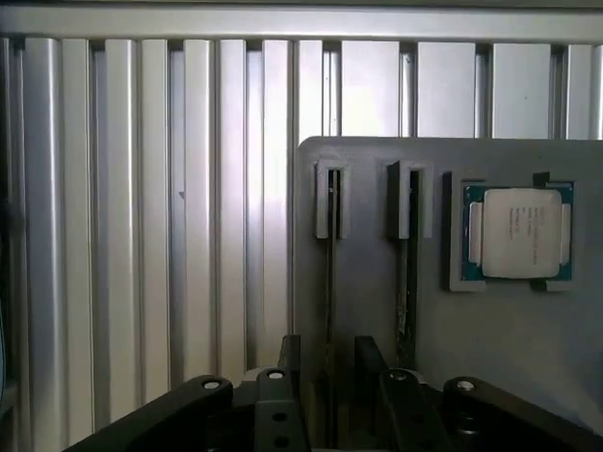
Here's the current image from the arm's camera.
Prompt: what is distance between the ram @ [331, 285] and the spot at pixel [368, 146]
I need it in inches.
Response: 2.8 inches

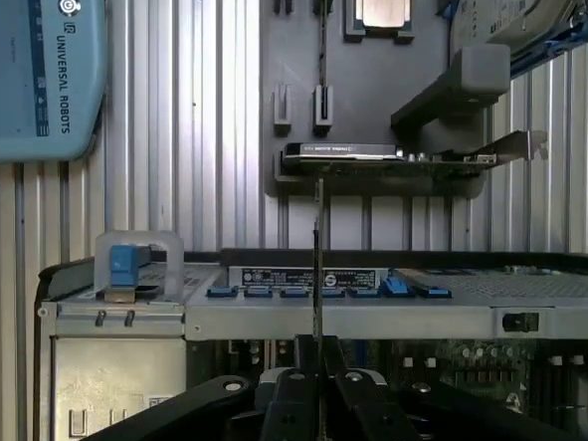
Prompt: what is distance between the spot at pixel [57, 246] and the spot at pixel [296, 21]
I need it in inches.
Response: 11.8 inches

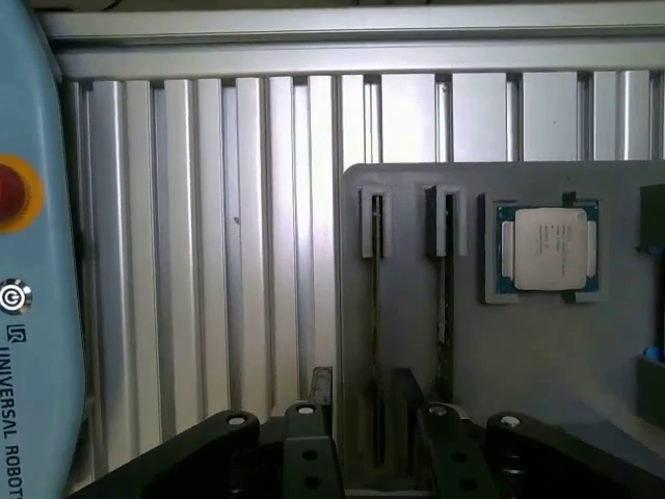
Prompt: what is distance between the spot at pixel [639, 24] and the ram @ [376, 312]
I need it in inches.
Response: 8.5 inches

